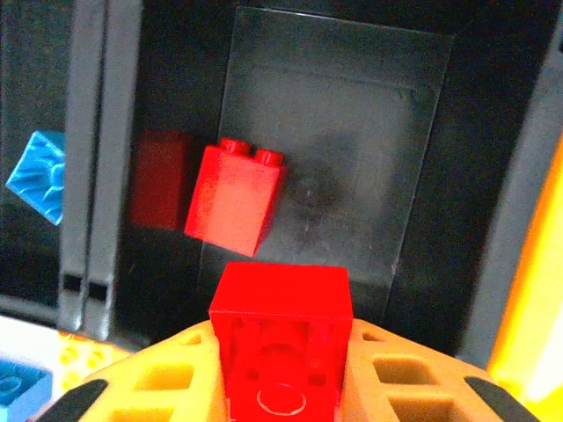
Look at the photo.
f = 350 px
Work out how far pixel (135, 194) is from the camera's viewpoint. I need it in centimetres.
That's 10.4 cm.
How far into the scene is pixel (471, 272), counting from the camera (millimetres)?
It's about 97 mm away.
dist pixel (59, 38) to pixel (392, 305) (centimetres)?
I get 21.0 cm.
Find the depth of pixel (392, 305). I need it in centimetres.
Depth: 16.3 cm.
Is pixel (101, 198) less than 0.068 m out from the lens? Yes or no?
No
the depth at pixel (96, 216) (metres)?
I'd say 0.101 m.
